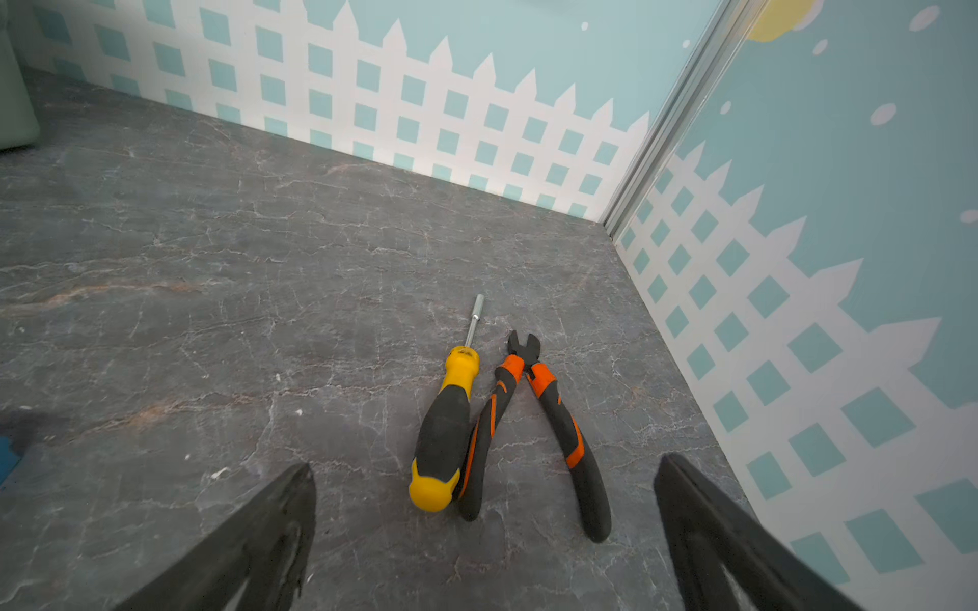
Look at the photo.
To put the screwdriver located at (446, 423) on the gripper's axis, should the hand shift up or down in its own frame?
down
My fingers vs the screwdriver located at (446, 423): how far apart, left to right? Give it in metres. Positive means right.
-0.024
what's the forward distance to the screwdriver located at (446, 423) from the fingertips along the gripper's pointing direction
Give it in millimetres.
97
